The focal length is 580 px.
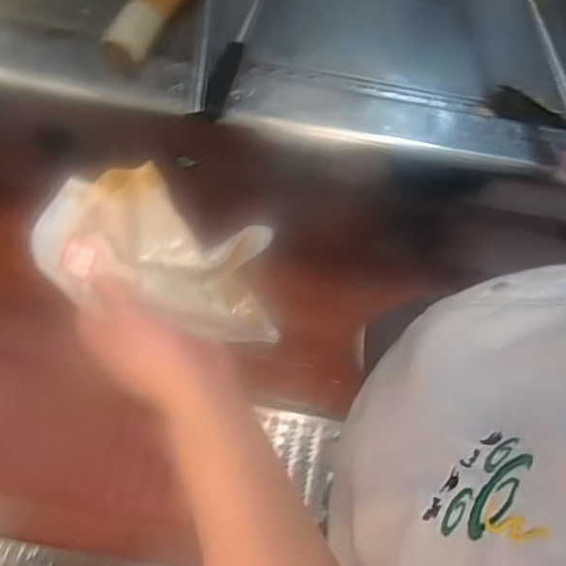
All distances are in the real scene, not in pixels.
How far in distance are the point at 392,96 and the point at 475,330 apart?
1.670 ft

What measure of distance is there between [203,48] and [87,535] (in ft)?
3.82

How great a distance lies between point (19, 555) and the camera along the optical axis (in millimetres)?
1115

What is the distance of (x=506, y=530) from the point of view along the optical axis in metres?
0.22

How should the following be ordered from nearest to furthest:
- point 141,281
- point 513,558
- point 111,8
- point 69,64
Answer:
1. point 513,558
2. point 141,281
3. point 69,64
4. point 111,8

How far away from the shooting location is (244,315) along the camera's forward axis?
1.613 feet

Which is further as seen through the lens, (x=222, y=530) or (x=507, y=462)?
(x=222, y=530)

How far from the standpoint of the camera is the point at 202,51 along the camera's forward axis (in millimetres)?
692

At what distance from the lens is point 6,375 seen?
136.5 centimetres

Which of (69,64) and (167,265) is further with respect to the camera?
(69,64)

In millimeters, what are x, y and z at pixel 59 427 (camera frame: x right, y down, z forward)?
(-526, 339, 1384)

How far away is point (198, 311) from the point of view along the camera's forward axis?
0.46 m

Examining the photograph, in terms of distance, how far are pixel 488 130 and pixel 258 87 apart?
11.74 inches

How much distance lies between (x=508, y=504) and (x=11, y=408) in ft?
4.48

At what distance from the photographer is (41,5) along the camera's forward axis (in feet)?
2.79

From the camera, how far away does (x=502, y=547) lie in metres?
0.21

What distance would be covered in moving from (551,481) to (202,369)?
0.24 m

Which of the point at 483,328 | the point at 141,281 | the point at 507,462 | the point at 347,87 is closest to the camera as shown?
the point at 507,462

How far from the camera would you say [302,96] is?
748 mm

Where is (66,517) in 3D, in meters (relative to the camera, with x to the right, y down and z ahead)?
(-0.501, 0.542, 1.367)

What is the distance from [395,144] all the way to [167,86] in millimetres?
299

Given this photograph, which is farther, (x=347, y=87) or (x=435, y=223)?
(x=435, y=223)

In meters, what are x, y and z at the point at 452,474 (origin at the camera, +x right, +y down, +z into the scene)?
(0.074, 0.083, 0.254)
